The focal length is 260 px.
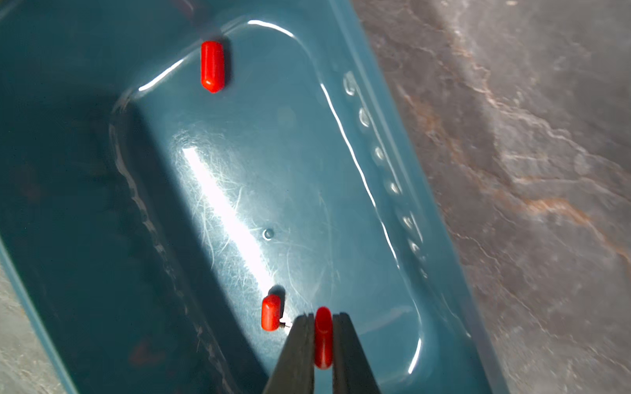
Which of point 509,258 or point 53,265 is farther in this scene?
point 509,258

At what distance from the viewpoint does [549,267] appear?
0.14 metres

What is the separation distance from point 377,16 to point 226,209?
0.438 feet

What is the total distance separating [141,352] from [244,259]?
0.07m

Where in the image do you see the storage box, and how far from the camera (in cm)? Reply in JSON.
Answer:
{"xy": [54, 202], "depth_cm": 13.2}

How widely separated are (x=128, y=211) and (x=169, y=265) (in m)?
0.04

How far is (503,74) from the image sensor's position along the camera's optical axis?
0.13 m

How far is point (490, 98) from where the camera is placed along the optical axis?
0.13 m

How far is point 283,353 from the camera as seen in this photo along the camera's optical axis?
0.251 feet

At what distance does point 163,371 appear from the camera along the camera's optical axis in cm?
14.8

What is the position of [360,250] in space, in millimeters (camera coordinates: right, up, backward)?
(26, -28, -153)

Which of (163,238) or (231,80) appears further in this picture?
(163,238)

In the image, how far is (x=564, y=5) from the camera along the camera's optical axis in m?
0.12

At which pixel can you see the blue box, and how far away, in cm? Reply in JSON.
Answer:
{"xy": [54, 140], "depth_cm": 13.7}

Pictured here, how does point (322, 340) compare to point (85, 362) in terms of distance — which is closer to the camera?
point (322, 340)

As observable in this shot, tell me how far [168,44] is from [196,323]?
0.515 ft

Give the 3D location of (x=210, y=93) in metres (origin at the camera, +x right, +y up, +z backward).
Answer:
(-0.061, 0.057, -0.153)

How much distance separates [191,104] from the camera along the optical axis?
156mm

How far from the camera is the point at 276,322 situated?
0.16 meters
